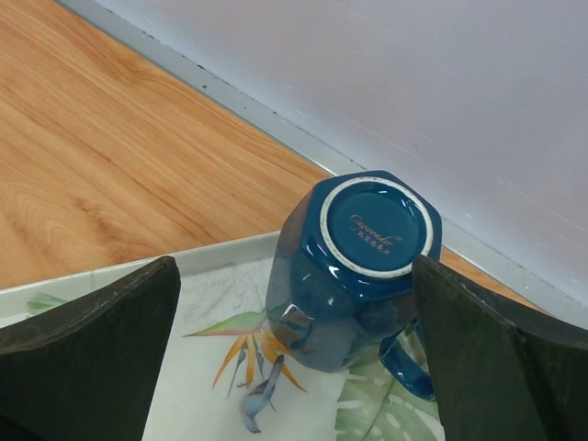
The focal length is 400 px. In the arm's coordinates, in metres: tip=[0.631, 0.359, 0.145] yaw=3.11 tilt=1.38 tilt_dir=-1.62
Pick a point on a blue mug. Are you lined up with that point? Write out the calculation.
Blue mug: pixel (362, 225)
Where the gripper would land if lowered straight down: (267, 328)
Offset right in the image ~ 0.033 m
Offset up in the image ~ 0.019 m
Image right, in the arm's axes = (cos(yaw), sin(yaw)) = (cos(3.11), sin(3.11)) = (-1.000, 0.032)
Image up, in the arm's axes = (-sin(yaw), cos(yaw)) = (-0.032, -1.000)
Move = offset right * image right + offset up * image up = 0.033 * (-1.000, 0.032) + 0.019 * (-0.032, -1.000) = (-0.034, -0.018) m
New position = tip + move = (0.631, 0.359) + (-0.034, -0.018) = (0.597, 0.341) m
Distance to move = sqrt((-0.034)**2 + (-0.018)**2) = 0.038 m
Lined up (within 0.02 m)? 0.038 >= 0.02, so no
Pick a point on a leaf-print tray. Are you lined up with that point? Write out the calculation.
Leaf-print tray: pixel (345, 406)
Where the gripper would land if lowered straight down: (267, 328)
Offset right in the image ~ 0.048 m
Offset up in the image ~ -0.041 m
Image right, in the arm's axes = (cos(yaw), sin(yaw)) = (cos(3.11), sin(3.11)) = (-1.000, 0.032)
Image up, in the arm's axes = (-sin(yaw), cos(yaw)) = (-0.032, -1.000)
Move = offset right * image right + offset up * image up = 0.048 * (-1.000, 0.032) + (-0.041) * (-0.032, -1.000) = (-0.047, 0.043) m
New position = tip + move = (0.631, 0.359) + (-0.047, 0.043) = (0.584, 0.402) m
Distance to move = sqrt((-0.047)**2 + 0.043**2) = 0.064 m
Lined up (within 0.02 m)? 0.064 >= 0.02, so no
